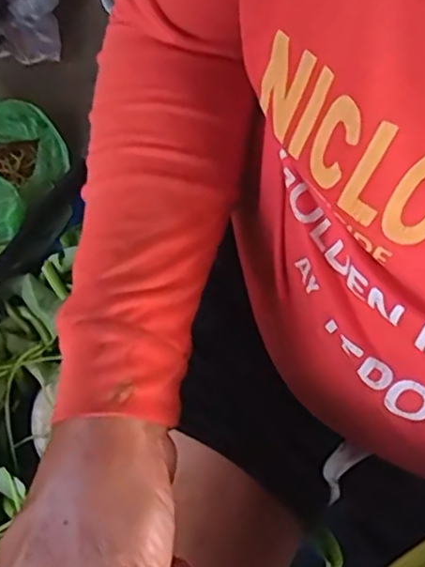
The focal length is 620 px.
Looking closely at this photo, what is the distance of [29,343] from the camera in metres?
0.722

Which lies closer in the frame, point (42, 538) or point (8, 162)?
point (42, 538)

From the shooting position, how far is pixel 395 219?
0.271 meters

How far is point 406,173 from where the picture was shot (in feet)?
0.826

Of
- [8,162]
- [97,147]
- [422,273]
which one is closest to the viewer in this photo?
[422,273]

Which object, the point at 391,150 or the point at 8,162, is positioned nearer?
the point at 391,150

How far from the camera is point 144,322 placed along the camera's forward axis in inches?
11.65

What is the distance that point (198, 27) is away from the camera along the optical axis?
0.317 m

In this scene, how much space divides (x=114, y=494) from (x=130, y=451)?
0.018 metres

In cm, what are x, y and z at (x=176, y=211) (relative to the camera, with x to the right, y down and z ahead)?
(-1.9, -3.8, 32.2)

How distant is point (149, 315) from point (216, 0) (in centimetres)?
16.0

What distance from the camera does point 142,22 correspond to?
0.328 metres

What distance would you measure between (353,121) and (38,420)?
0.584 m

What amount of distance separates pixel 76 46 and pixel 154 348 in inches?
28.80

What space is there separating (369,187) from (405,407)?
124mm

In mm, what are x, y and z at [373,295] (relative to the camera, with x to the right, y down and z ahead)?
(76, 5, 303)

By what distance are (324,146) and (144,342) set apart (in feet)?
0.394

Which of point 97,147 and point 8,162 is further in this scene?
point 8,162

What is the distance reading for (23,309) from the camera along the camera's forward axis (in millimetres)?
763

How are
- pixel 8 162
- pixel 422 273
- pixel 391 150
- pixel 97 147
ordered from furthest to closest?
pixel 8 162 > pixel 97 147 > pixel 422 273 > pixel 391 150

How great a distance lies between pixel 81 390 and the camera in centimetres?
27.3

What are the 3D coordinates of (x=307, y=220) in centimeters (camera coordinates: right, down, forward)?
(4.9, -3.4, 32.5)

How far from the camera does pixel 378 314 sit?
0.309 m
